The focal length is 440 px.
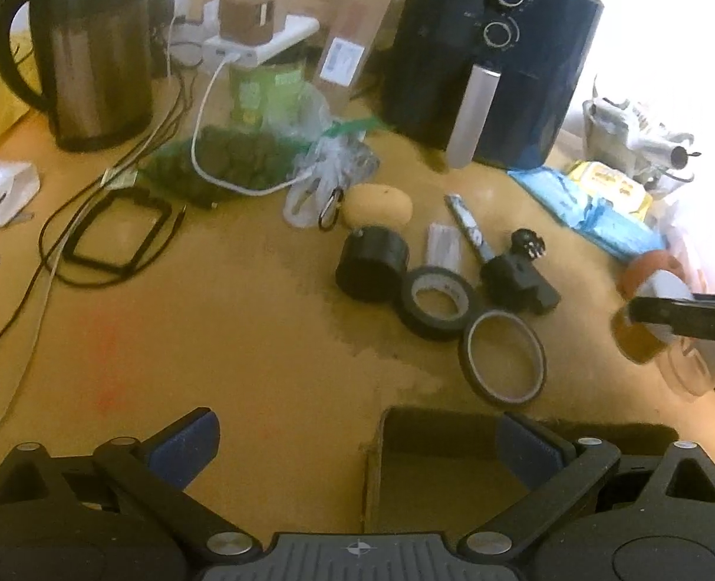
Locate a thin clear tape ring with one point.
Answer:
(503, 356)

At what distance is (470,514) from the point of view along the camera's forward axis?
26.7 centimetres

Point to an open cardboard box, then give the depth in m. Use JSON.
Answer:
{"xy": [438, 475], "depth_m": 0.283}

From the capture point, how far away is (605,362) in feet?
1.250

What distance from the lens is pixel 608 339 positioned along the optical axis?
15.80 inches

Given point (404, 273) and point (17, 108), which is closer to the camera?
point (404, 273)

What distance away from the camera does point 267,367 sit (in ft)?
1.064

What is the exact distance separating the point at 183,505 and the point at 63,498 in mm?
24

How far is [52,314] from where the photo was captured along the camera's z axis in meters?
0.317

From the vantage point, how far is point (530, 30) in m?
0.410

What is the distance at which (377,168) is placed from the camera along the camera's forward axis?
0.516 m

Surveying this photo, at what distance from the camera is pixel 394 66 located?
1.732 feet

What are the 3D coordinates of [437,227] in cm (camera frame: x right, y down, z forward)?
(8.3, -6.7, 45.0)

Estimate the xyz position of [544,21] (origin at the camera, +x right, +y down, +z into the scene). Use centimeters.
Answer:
(21.1, -31.0, 39.8)

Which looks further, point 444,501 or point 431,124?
point 431,124

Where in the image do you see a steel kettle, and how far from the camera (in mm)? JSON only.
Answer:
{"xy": [90, 50], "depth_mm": 390}

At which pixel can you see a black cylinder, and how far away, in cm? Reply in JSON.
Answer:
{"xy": [371, 262], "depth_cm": 34.3}

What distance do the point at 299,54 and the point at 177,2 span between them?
0.584 meters

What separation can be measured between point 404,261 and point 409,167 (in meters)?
0.218

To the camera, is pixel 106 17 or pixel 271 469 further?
pixel 106 17

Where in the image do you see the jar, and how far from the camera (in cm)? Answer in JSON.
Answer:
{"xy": [647, 326], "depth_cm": 25.7}

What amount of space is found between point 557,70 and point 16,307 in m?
0.639
